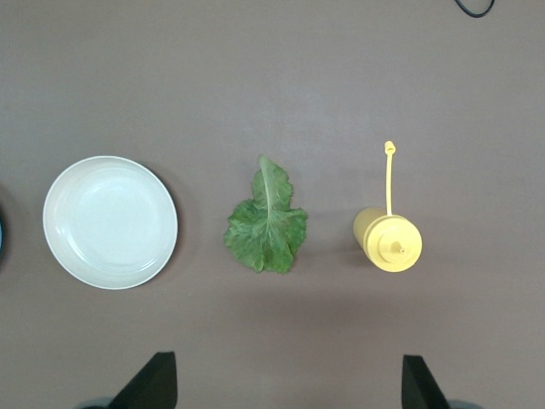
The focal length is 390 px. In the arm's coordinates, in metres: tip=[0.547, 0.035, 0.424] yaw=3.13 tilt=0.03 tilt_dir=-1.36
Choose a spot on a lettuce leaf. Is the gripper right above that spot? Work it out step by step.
Lettuce leaf: pixel (266, 233)
Spot straight below the gripper: (309, 238)
Gap right in the image ≈ -0.065 m
Gap up in the image ≈ 0.010 m
Image right, in the arm's axes = (cos(yaw), sin(yaw)) = (cos(3.13), sin(3.13)) = (-1.000, 0.012)
Image up, in the arm's axes = (-sin(yaw), cos(yaw)) = (-0.012, -1.000)
Move = gap right · image right + gap up · image up = -0.065 · (-1.000, 0.012) + 0.010 · (-0.012, -1.000) = (0.065, -0.011) m
New position = tip + move = (0.547, 0.035) + (0.065, -0.011) = (0.612, 0.024) m
Distance to move = √(0.065² + (-0.011)²) = 0.066 m
Lined up (within 0.02 m)? 0.066 ≥ 0.02, so no
